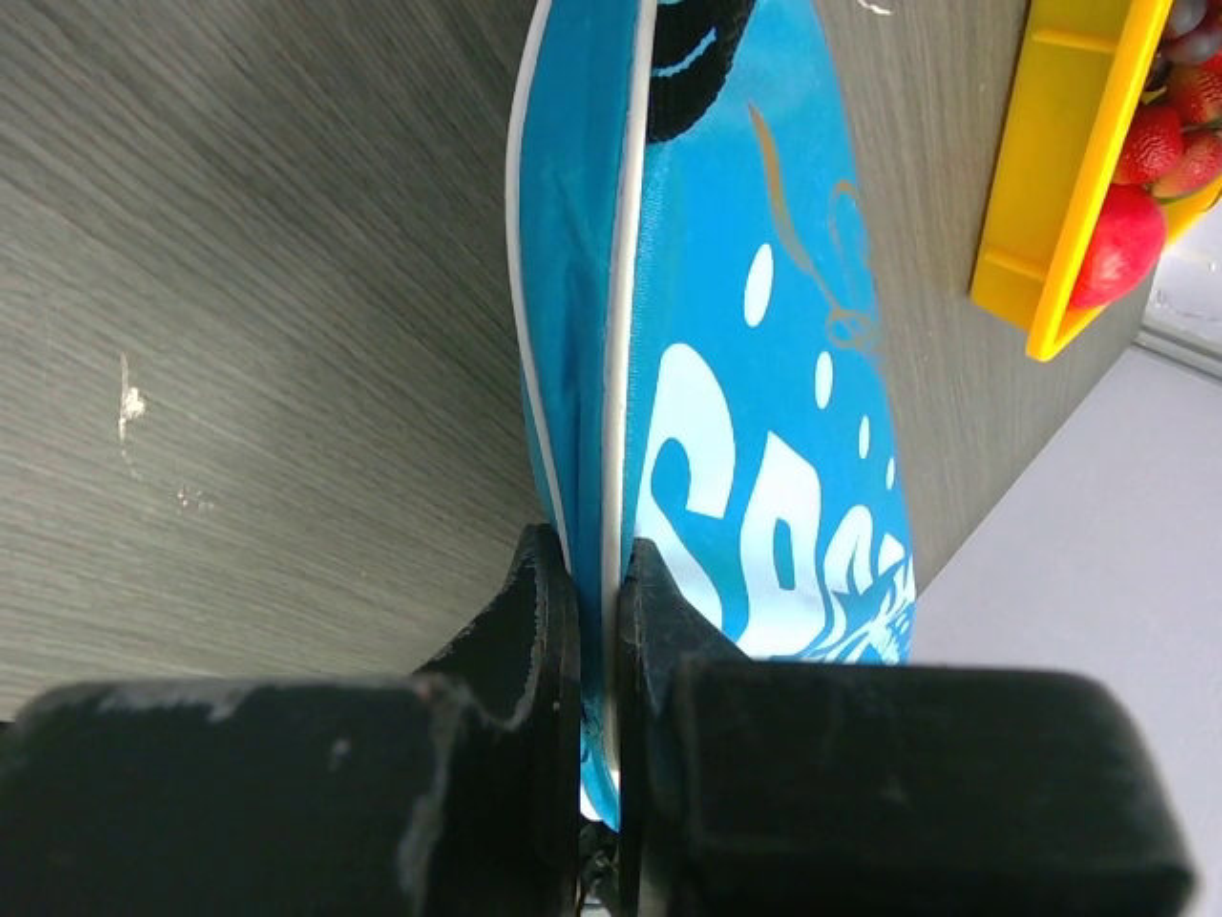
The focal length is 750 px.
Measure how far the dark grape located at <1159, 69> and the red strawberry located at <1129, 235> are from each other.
8.3 centimetres

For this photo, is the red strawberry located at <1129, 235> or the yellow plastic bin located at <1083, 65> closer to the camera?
the yellow plastic bin

